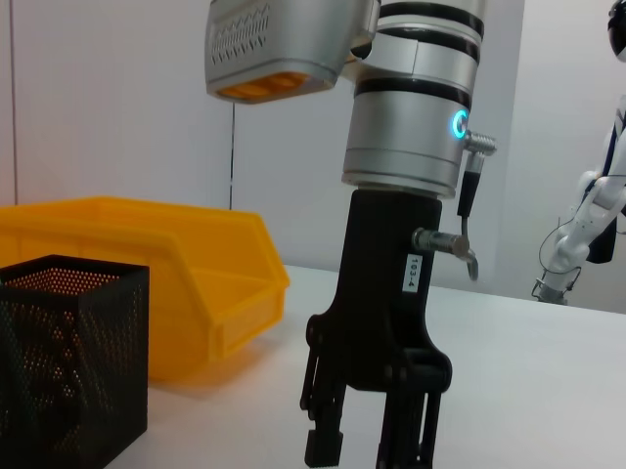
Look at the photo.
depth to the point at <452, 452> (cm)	37.7
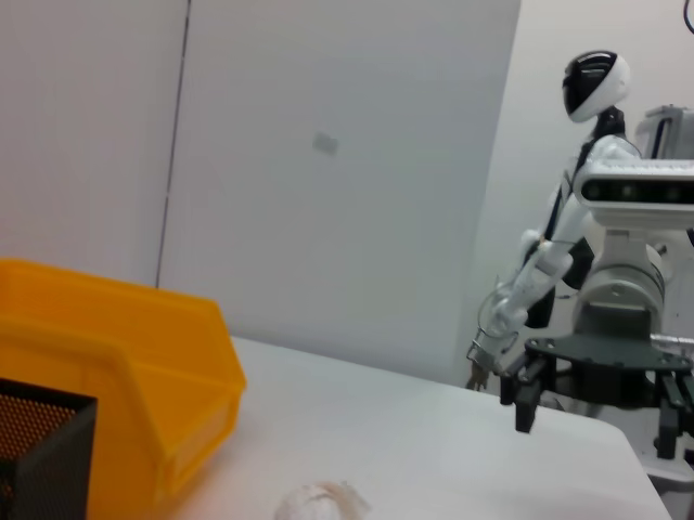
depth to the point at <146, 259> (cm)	81.7
